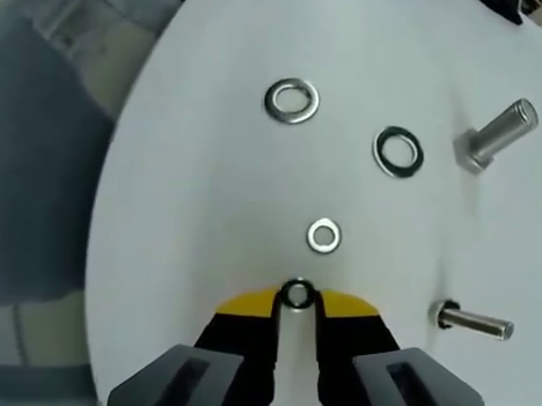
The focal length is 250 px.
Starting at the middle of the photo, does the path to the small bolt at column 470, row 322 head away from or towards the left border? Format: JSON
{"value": "away from"}
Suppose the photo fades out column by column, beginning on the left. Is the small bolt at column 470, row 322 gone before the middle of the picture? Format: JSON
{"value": "no"}
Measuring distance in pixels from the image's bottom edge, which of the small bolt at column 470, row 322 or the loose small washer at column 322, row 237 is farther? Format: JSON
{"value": "the loose small washer"}
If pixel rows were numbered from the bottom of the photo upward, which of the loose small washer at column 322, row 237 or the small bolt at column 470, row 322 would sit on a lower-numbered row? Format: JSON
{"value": "the small bolt"}
